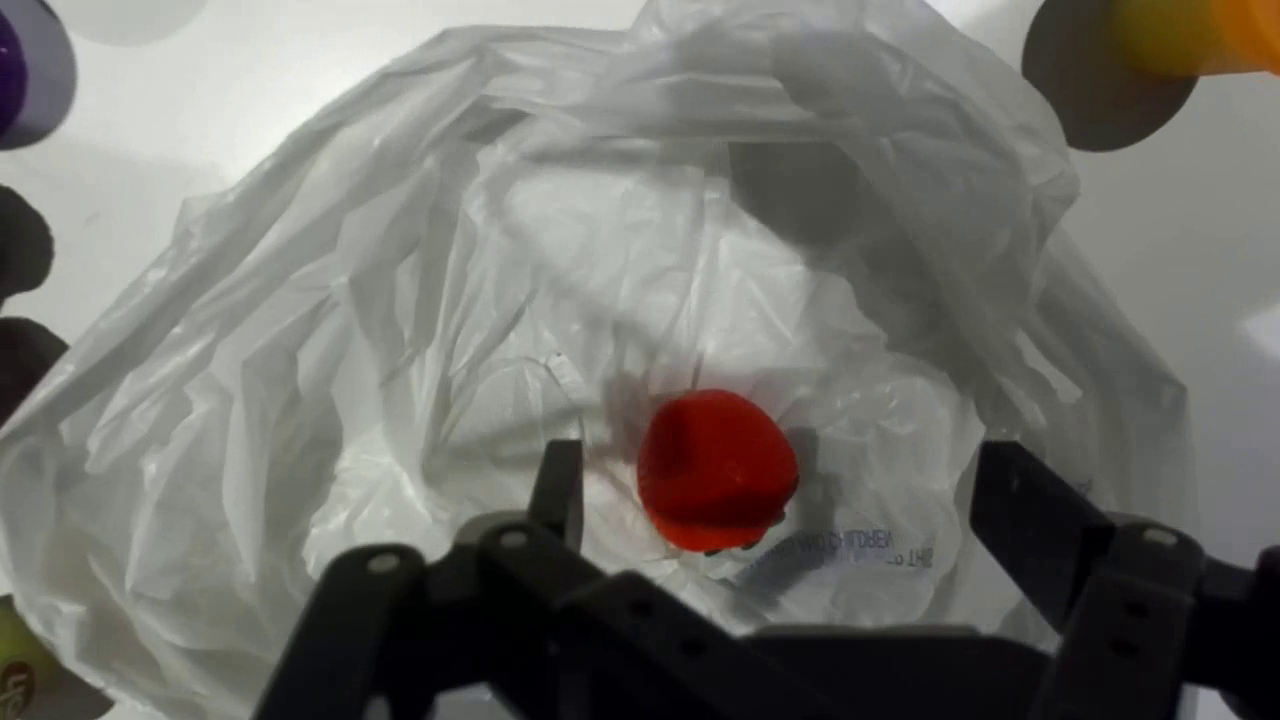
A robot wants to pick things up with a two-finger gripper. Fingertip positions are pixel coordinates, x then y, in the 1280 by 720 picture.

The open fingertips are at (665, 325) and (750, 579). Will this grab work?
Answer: No

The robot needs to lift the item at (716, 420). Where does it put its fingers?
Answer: [[607, 508], [811, 410]]

